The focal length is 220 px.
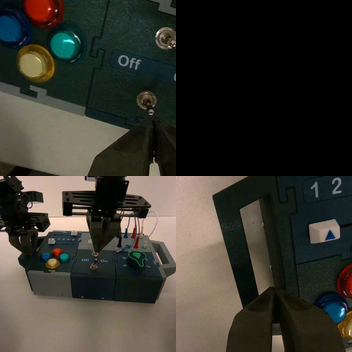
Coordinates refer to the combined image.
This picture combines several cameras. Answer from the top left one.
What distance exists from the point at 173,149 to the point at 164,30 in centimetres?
10.7

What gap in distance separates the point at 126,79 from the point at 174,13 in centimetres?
6.4

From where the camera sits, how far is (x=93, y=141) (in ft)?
1.004

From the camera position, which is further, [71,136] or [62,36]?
[71,136]

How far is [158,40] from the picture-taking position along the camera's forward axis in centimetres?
16.5

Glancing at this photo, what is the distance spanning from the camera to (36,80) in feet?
0.670

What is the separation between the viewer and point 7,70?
0.705 feet

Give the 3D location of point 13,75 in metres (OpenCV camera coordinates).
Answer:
(-0.063, -0.012, 0.214)

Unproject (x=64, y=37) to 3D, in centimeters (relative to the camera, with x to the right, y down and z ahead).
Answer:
(-1.7, -3.9, 18.0)

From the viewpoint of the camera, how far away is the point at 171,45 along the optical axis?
0.163 meters

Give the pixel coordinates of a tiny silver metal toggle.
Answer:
(148, 100)

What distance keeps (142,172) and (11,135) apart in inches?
11.93

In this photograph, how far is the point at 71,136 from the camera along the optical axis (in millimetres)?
315

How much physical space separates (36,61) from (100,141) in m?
0.155

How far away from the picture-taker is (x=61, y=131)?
31.6 cm

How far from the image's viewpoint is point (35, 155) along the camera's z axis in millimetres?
346

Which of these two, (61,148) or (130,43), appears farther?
(61,148)

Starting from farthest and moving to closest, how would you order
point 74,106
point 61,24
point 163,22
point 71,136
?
point 71,136
point 74,106
point 61,24
point 163,22
